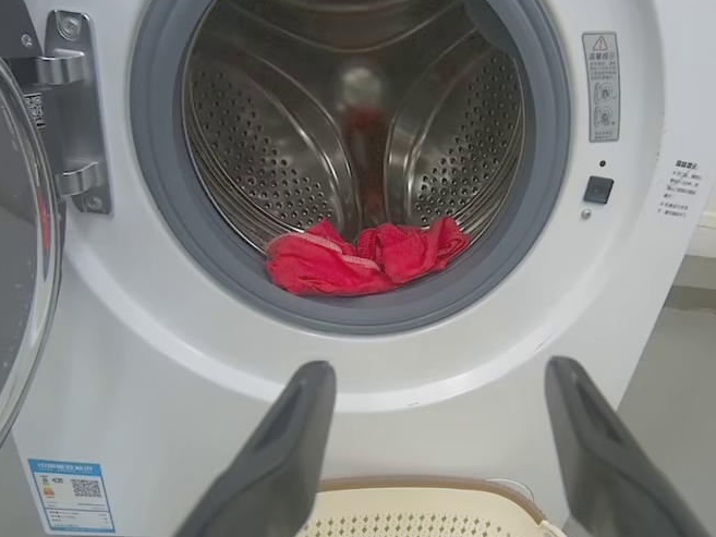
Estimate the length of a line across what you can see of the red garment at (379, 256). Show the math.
True size ~ 18.0 cm
Opposite edges: (267, 258), (455, 255)
Size in the image = sqrt((455 - 267)**2 + (258 - 255)**2) = 188 px
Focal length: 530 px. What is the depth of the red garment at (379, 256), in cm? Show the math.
Distance from the camera = focal length * true size / size in the image = 530 * 18.0 / 188 = 50.7 cm
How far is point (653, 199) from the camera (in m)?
0.434
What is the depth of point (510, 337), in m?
0.505
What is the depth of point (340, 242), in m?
0.525
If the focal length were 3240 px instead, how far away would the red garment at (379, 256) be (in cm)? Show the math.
Distance from the camera = focal length * true size / size in the image = 3240 * 18.0 / 188 = 310.2 cm
